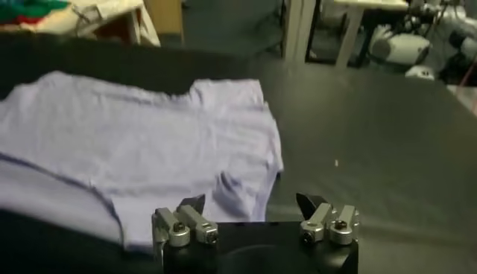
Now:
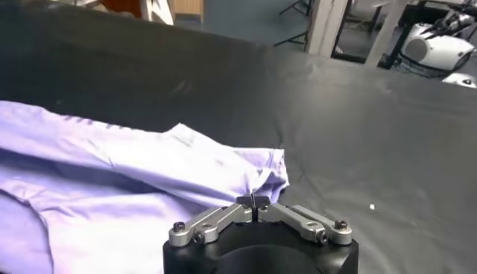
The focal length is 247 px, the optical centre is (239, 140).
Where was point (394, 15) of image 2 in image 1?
[355, 21]
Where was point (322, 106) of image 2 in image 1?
[298, 101]
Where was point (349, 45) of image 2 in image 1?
[321, 49]
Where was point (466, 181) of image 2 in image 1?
[403, 142]
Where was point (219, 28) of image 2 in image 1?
[199, 44]
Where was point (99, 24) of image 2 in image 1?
[107, 52]
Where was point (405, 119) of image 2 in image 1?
[360, 105]
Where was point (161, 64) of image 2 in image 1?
[167, 80]
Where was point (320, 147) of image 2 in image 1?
[299, 129]
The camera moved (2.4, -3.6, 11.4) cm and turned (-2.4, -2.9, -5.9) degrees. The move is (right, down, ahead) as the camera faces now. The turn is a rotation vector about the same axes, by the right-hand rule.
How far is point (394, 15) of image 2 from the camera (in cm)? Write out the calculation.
Same point in image 1: (355, 21)
Lens distortion: small
Without the rotation = (355, 21) rotated by (2.4, 2.9, 5.9) degrees = (386, 18)
Shift in x = 386 - 394 = -8 px, too small to triangulate
Depth: about 116.5 cm
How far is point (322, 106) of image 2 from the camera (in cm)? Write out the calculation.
Same point in image 1: (298, 101)
Lens distortion: small
Without the rotation = (298, 101) rotated by (2.4, 2.9, 5.9) degrees = (316, 97)
Shift in y = 97 - 106 = -9 px, too small to triangulate
Depth: about 41.2 cm
